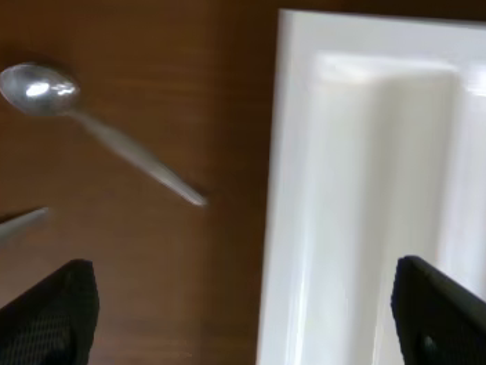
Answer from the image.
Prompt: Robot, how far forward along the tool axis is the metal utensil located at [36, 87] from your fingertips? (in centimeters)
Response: 17.9 centimeters

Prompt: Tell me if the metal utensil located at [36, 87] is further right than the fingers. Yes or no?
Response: no

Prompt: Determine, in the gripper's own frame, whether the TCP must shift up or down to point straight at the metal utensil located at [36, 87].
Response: down

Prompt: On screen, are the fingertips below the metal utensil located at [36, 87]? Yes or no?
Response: yes

